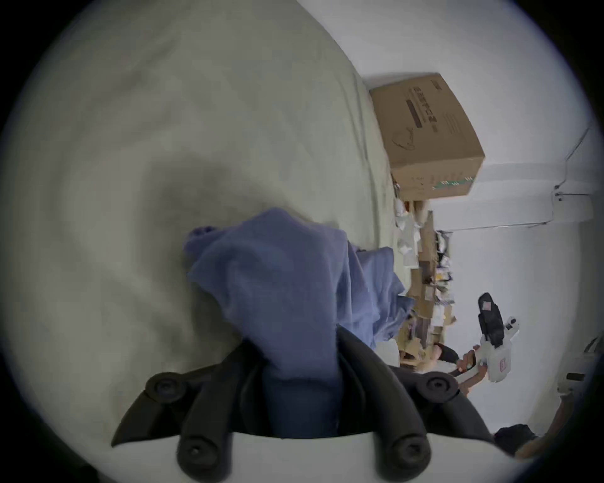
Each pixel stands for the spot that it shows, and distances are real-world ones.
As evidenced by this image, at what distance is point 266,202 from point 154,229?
0.087 meters

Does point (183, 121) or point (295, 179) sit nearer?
point (183, 121)

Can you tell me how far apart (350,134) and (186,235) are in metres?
0.351

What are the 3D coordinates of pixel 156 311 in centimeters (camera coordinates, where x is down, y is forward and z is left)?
(3.8, 7.3, 8.1)

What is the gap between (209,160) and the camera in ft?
0.336

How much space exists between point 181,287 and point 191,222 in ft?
0.127

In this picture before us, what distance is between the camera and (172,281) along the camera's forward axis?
0.083 metres

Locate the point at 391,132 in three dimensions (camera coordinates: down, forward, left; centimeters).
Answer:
(-56.6, 74.1, -46.0)

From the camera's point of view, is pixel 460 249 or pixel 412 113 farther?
pixel 460 249

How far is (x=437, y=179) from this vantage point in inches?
29.90

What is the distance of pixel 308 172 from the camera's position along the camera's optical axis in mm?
188

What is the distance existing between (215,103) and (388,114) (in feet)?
3.367

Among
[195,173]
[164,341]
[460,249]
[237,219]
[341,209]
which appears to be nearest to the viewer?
[164,341]

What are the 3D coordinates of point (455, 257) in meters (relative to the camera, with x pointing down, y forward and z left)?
(0.212, 1.948, -2.199)

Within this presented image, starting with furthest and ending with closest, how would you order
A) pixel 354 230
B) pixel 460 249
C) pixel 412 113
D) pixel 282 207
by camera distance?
pixel 460 249 → pixel 412 113 → pixel 354 230 → pixel 282 207

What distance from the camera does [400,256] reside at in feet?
2.103

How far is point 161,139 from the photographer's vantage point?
0.075 meters

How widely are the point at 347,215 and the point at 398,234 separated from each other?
18.32 inches

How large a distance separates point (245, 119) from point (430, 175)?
0.981 meters

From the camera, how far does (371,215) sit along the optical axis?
0.348 m

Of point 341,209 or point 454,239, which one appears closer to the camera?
point 341,209

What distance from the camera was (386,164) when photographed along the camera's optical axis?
1.924ft

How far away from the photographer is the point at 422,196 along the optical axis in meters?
1.039
